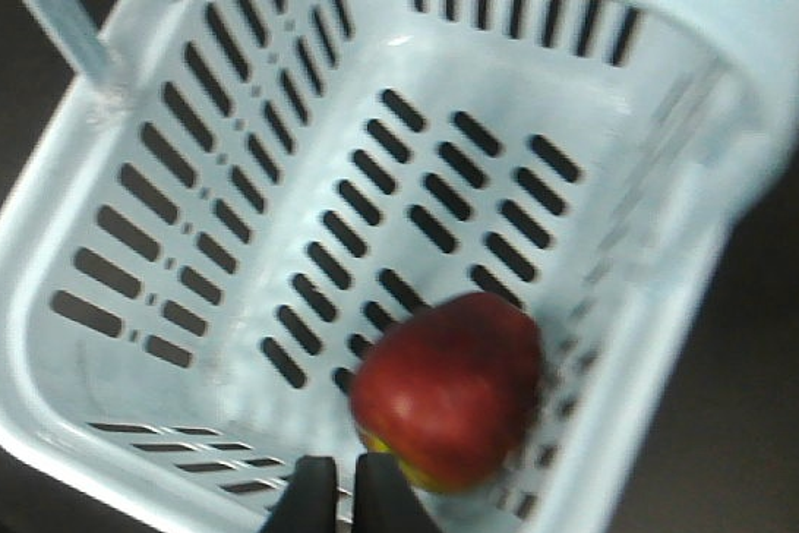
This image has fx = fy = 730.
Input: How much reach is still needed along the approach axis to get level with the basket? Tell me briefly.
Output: Around 9.4 inches to go.
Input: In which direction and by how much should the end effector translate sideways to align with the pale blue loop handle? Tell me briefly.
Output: 2.9 inches to the left, approximately.
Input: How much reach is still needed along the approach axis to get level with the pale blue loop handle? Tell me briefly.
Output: Approx. 4.4 inches.
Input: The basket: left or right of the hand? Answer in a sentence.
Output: That's left.
